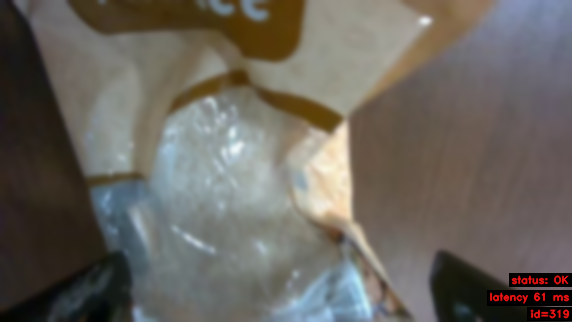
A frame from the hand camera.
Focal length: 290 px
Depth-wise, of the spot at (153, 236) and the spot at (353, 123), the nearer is the spot at (153, 236).
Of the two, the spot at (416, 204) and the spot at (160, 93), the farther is the spot at (416, 204).
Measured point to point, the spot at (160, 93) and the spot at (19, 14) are 6.9 centimetres apart.
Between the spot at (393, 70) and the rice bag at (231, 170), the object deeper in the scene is the rice bag at (231, 170).
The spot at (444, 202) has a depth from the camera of 16.1 centimetres.
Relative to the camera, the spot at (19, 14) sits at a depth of 10.6 centimetres.
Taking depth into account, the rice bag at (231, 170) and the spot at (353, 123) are 6.3 centimetres apart.
